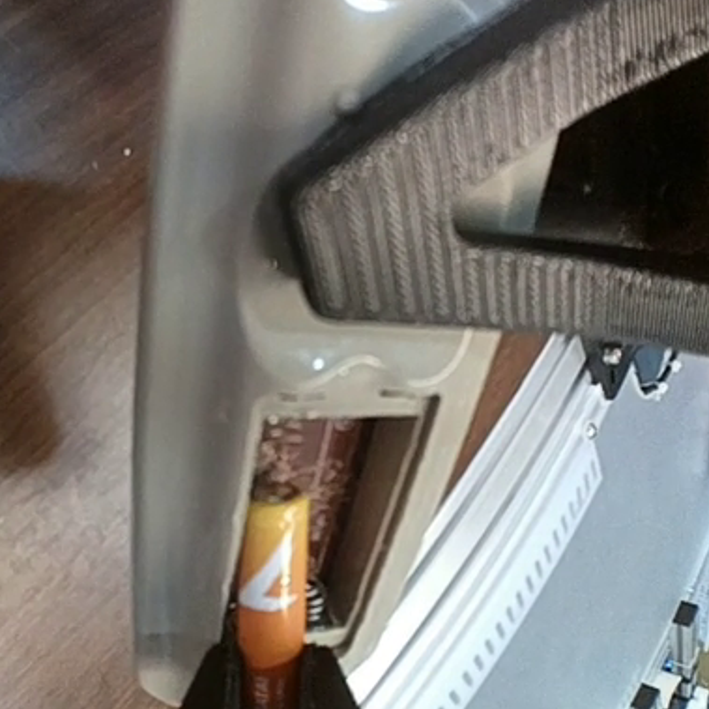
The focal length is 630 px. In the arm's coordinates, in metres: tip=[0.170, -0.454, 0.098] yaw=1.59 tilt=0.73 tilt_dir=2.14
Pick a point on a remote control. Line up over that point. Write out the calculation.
Remote control: pixel (210, 253)
Where the gripper would land: (270, 672)
Gap right in the picture ≈ -0.020 m
Gap up in the picture ≈ 0.064 m
Picture right, in the arm's axes = (cos(yaw), sin(yaw)) = (cos(1.59), sin(1.59)) = (-0.019, 1.000)
Picture up, in the arm's axes = (-sin(yaw), cos(yaw)) = (-1.000, -0.019)
Move = gap right × picture right + gap up × picture up = -0.020 × (-0.019, 1.000) + 0.064 × (-1.000, -0.019) = (-0.064, -0.021) m
New position = tip + move = (0.170, -0.454) + (-0.064, -0.021) = (0.106, -0.475) m
Length of the move = √((-0.064)² + (-0.021)²) = 0.067 m
Lined up already (within 0.02 m)? 0.067 ≥ 0.02, so no
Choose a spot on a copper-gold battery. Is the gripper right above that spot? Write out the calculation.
Copper-gold battery: pixel (274, 580)
Where the gripper would land: (270, 672)
Gap right in the picture ≈ -0.004 m
Gap up in the picture ≈ 0.021 m
Picture right, in the arm's axes = (cos(yaw), sin(yaw)) = (cos(1.59), sin(1.59)) = (-0.019, 1.000)
Picture up, in the arm's axes = (-sin(yaw), cos(yaw)) = (-1.000, -0.019)
Move = gap right × picture right + gap up × picture up = -0.004 × (-0.019, 1.000) + 0.021 × (-1.000, -0.019) = (-0.021, -0.004) m
New position = tip + move = (0.170, -0.454) + (-0.021, -0.004) = (0.149, -0.458) m
Length of the move = √((-0.021)² + (-0.004)²) = 0.021 m
Lined up (within 0.02 m)? 0.021 ≥ 0.02, so no
